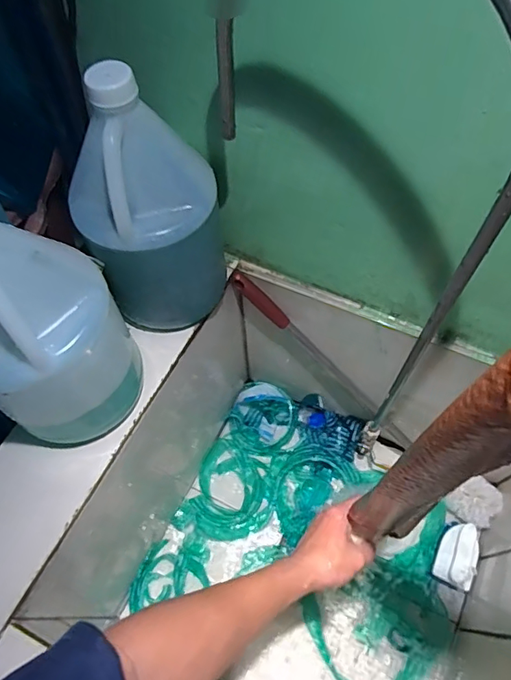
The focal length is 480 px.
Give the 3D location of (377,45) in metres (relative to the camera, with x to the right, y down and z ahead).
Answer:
(0.097, -0.233, 0.381)

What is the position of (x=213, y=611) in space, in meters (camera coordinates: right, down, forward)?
(-0.036, 0.231, 0.410)

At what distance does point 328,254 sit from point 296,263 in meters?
0.050

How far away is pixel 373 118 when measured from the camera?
0.420 m

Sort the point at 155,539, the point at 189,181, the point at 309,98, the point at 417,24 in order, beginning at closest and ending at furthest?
the point at 417,24, the point at 309,98, the point at 189,181, the point at 155,539

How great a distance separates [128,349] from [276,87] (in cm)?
28.3

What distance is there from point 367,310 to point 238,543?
0.469 m

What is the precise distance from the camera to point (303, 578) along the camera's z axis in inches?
19.21

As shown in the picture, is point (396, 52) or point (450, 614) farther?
point (450, 614)

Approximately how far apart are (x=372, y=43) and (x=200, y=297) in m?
0.301

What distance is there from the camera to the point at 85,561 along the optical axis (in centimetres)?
78.2

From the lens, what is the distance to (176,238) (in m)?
0.472

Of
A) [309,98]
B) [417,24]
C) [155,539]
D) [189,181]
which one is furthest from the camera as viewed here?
[155,539]

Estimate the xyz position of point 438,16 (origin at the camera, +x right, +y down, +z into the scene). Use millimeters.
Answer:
(137, -241, 360)

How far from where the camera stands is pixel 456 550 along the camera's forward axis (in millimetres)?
770

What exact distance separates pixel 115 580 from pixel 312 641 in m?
0.330

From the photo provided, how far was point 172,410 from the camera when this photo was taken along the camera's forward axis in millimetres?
877

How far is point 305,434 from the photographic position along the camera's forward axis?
2.911ft

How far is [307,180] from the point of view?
1.660 feet

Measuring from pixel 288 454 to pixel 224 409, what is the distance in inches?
5.84

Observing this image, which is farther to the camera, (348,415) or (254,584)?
(348,415)

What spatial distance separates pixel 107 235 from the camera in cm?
45.3

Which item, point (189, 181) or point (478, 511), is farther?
point (478, 511)
